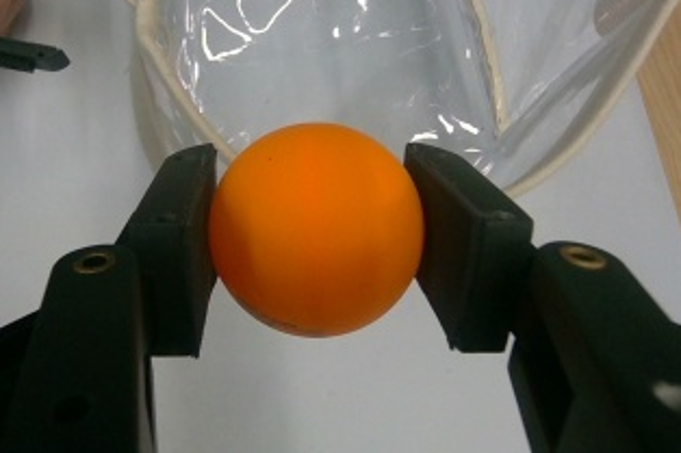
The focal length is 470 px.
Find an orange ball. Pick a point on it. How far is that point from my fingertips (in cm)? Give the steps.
Where the fingertips would meet: at (314, 220), depth: about 11.2 cm
Orange ball: at (317, 222), depth: about 8.4 cm
Forward = object depth - fingertip depth = 8.4 - 11.2 = -2.8 cm
Right of the fingertips: about -0.2 cm
Down from the fingertips: about -0.1 cm
Straight-line distance = sqrt(forward^2 + right^2 + down^2) = sqrt((-2.8)^2 + (-0.2)^2 + (-0.1)^2) = 2.8 cm
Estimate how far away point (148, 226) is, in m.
0.08
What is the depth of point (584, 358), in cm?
5.6
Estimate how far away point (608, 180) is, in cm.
31.6
